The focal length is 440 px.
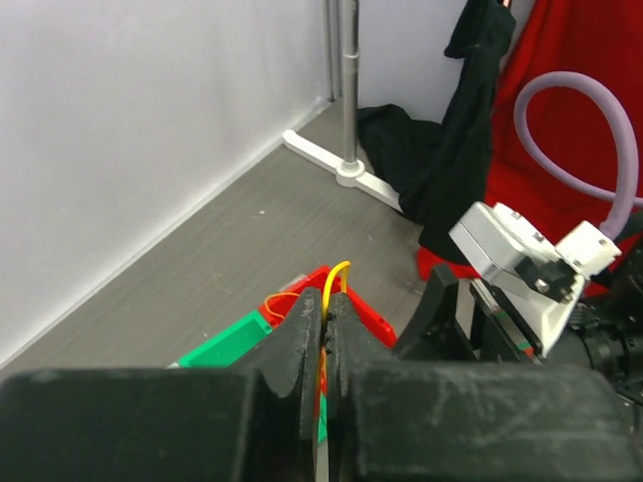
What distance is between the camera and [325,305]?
0.419ft

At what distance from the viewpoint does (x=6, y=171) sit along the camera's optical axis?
559mm

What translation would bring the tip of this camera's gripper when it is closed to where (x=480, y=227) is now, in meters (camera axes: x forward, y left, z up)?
(0.067, -0.080, 0.026)

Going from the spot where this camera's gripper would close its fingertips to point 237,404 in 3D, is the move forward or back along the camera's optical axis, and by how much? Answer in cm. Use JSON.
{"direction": "back", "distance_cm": 11.5}

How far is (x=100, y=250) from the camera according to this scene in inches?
28.63

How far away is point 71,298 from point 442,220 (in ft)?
1.97

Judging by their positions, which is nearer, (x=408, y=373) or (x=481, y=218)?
(x=408, y=373)

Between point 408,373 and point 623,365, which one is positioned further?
point 623,365

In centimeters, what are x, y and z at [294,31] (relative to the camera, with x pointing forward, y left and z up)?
(87.8, 5.4, 42.3)

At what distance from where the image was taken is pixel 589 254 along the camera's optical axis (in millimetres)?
190

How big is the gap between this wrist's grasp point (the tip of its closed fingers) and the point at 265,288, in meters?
0.57

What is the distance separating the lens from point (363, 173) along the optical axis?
84.0 cm

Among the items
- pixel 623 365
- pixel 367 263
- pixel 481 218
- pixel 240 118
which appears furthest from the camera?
pixel 240 118

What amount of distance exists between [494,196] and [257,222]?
44.3 centimetres

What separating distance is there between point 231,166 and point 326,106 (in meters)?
0.31

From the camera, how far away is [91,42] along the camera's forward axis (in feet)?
1.89

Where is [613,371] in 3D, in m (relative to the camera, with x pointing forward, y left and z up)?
(0.244, -0.168, -0.075)

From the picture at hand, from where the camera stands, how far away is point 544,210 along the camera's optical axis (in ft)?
2.45

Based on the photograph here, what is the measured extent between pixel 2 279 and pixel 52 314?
108 millimetres

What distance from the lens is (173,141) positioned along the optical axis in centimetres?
74.9

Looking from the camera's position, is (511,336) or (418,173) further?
(418,173)

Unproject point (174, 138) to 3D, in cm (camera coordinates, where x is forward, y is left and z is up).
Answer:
(75.1, 25.3, 17.7)

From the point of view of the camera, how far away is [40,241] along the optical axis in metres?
0.64

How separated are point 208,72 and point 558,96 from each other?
22.48 inches

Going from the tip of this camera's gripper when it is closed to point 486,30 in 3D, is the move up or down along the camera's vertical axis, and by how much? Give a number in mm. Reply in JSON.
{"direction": "up", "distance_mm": 243}

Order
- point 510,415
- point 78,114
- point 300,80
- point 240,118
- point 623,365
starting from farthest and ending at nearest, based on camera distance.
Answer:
point 300,80 > point 240,118 > point 78,114 > point 623,365 > point 510,415

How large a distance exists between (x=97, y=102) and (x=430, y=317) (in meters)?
0.57
